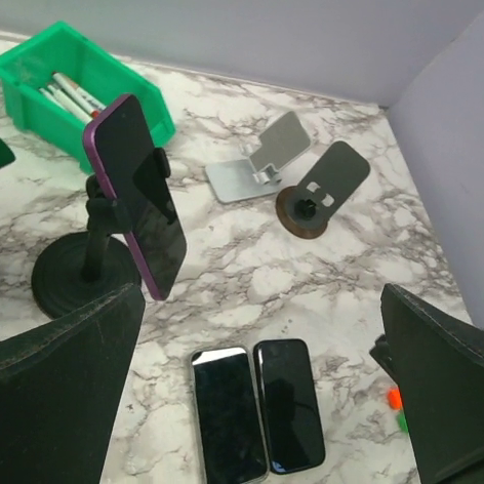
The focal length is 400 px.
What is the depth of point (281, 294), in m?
0.559
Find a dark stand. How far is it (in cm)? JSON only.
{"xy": [305, 207], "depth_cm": 63.0}
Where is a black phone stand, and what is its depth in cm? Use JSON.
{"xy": [84, 266], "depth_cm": 41.1}
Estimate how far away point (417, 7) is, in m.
0.675
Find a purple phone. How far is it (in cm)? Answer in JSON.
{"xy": [118, 143], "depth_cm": 25.4}
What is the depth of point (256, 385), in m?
0.485
